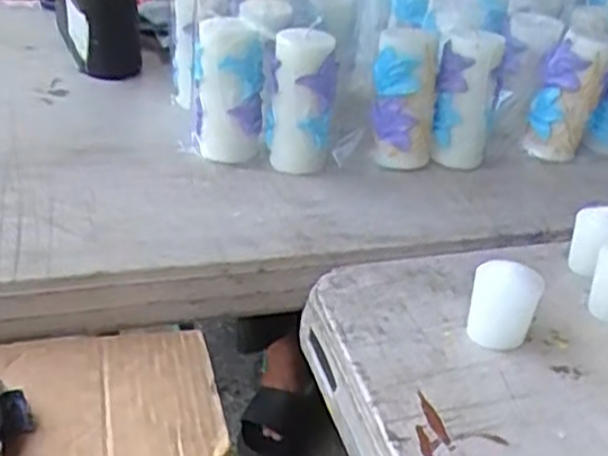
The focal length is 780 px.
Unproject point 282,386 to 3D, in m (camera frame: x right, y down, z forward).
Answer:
(-0.038, 0.280, 1.381)

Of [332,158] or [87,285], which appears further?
[332,158]

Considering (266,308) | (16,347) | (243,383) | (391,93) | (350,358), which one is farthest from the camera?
(243,383)

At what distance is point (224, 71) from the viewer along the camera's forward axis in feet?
2.057

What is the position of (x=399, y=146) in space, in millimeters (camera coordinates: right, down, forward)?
(79, -67, 646)

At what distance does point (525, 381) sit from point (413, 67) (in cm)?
28.6

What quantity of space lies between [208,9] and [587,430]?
0.432 metres

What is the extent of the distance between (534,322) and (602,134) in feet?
0.947

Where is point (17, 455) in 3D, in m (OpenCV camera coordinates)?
(-0.149, 0.118, 0.409)

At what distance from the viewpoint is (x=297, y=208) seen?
0.585 meters

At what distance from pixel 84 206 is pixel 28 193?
0.043 metres

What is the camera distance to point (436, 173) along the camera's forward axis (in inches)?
25.81

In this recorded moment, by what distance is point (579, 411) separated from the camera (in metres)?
0.422

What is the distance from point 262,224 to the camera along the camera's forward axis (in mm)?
569

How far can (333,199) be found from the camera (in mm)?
604

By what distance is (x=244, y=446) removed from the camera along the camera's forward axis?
51.83 inches

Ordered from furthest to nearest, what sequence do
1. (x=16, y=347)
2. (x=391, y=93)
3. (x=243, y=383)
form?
(x=243, y=383), (x=391, y=93), (x=16, y=347)

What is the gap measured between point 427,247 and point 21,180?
31.6cm

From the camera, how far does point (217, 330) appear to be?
1566 millimetres

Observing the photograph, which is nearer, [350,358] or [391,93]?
[350,358]

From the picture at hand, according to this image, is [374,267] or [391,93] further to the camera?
[391,93]

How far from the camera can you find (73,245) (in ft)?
1.793

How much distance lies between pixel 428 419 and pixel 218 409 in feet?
0.412
